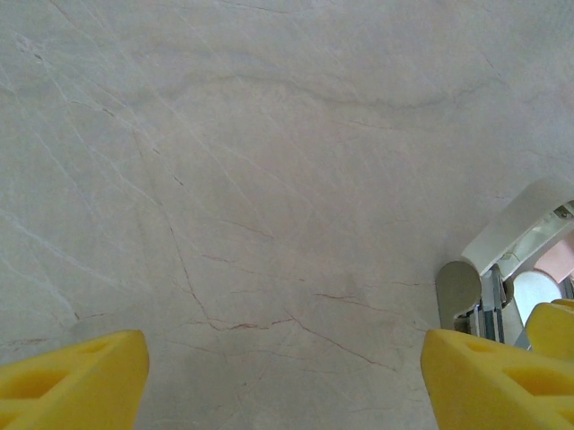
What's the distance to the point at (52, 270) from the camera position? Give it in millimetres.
121 millimetres.
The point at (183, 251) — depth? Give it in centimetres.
14.1 centimetres.
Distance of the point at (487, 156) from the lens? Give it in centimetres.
24.1 centimetres.
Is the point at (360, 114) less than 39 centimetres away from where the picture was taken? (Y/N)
Y.
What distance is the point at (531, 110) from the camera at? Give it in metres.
0.281 metres.
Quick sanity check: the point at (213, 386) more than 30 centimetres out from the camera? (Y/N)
N.
